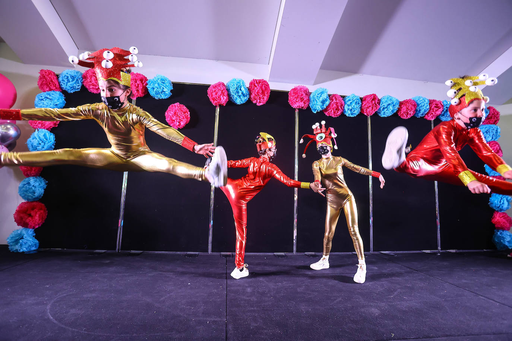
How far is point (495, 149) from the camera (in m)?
4.160
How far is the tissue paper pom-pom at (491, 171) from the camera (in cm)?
450.8
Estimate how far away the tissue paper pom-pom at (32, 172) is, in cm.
362.7
